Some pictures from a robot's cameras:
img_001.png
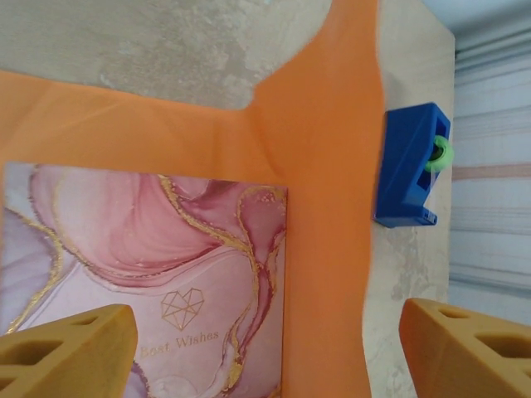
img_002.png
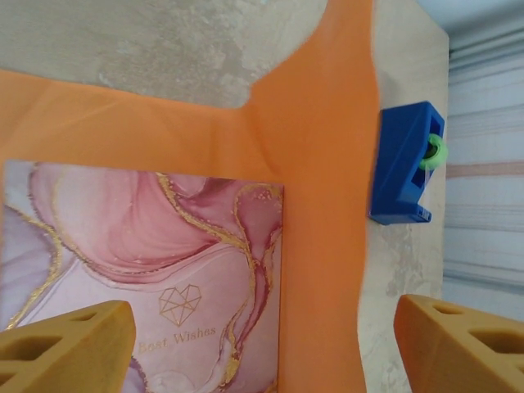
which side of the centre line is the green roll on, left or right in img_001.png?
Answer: right
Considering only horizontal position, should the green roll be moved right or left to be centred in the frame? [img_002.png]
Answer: left
